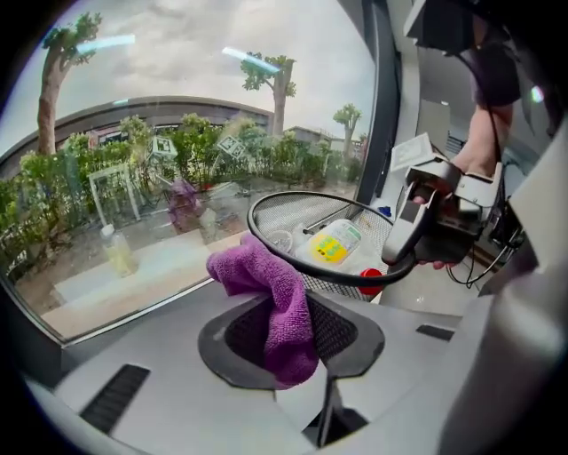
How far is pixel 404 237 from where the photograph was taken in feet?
0.401

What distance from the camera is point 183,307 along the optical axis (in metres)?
0.222

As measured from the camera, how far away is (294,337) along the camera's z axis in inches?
2.96

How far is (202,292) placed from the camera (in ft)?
0.861

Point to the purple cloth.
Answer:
[266,284]

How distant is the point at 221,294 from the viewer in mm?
269

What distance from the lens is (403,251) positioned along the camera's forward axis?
0.397 feet

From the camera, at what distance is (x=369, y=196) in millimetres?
883

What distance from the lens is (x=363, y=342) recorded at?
1.60 inches
